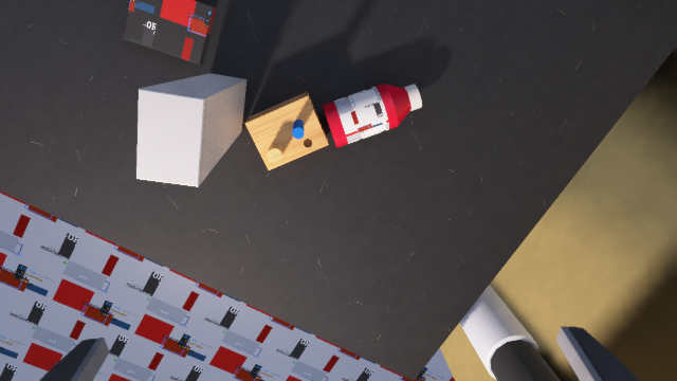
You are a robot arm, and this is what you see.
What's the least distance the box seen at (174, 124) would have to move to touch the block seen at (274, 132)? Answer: 0.009 meters
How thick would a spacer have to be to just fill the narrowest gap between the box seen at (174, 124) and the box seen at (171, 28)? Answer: 0.013 meters
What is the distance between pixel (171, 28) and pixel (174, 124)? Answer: 0.235 meters
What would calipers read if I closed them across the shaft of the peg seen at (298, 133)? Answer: 0.012 meters
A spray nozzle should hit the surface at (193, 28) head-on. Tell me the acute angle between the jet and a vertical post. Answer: 0°
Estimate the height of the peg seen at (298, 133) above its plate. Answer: 0.055 meters
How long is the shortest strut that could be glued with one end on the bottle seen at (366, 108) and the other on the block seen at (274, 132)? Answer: 0.008 meters
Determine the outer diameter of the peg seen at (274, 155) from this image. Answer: 0.017 meters
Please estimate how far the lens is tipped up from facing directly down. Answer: 19°
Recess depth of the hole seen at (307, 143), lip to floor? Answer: 0.010 meters
